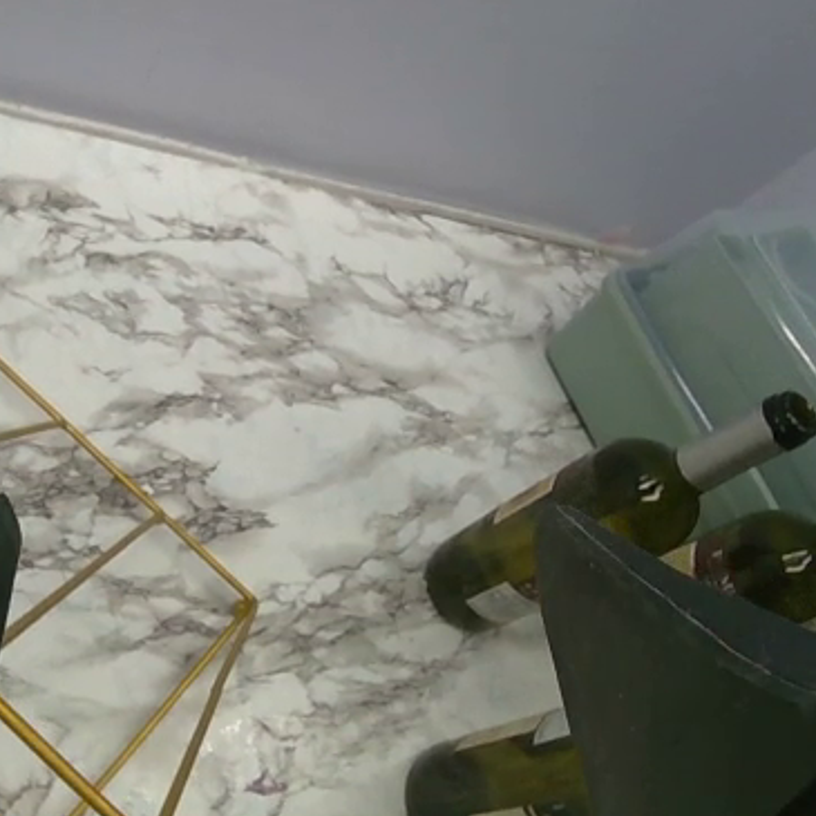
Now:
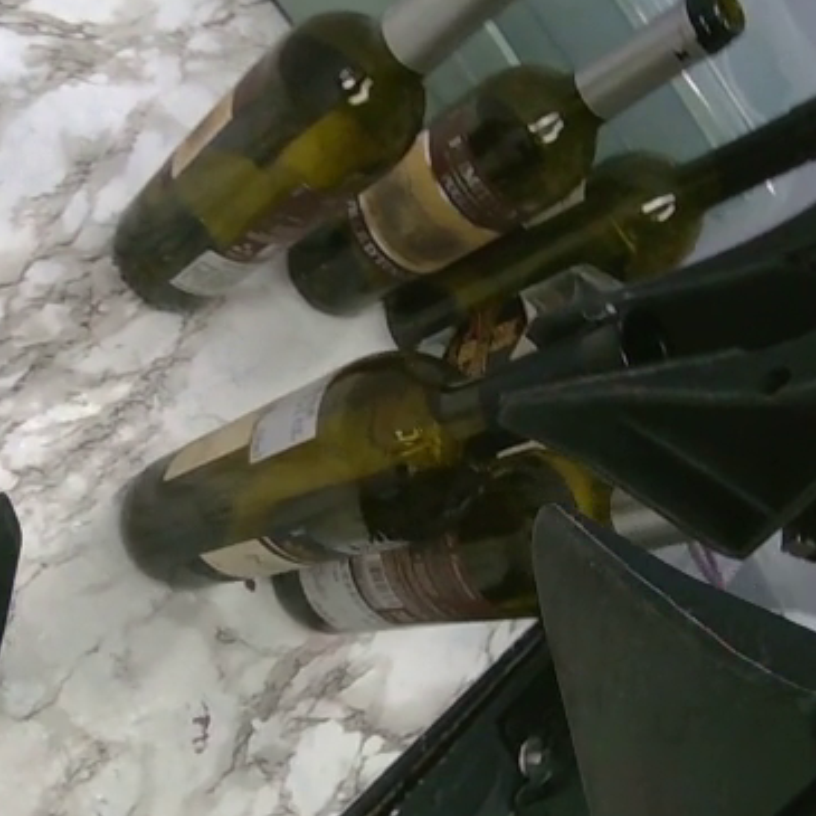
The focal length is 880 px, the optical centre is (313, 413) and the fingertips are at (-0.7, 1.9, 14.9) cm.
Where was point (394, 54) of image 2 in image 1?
[682, 473]
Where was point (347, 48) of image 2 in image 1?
[647, 462]
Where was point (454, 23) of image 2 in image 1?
[729, 462]
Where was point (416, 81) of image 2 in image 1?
[695, 495]
